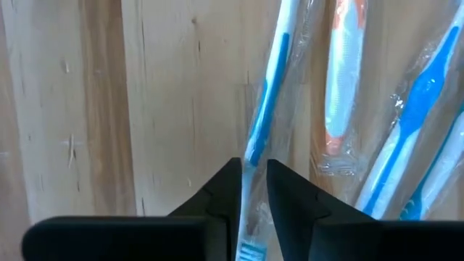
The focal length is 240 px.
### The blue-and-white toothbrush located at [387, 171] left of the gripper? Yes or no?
No.

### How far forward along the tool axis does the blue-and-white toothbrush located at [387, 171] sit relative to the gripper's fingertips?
0.8 inches.

